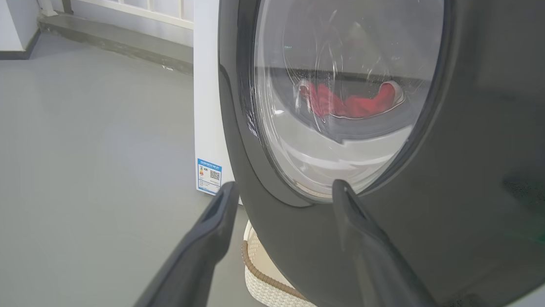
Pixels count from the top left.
Question: Say whether point (132, 242) is located less than 1 m from the camera that shot this. Yes or no?
Answer: yes

Question: Estimate the extra distance from the camera to point (123, 148) compared with point (50, 227). Report lengths in metres.
Answer: approx. 0.227 m

Question: is point (77, 285) nearer to camera compared to point (140, 244)
Yes or no?
Answer: yes

Question: the depth at point (169, 206)? Report lengths in metres.
Answer: approx. 0.627 m

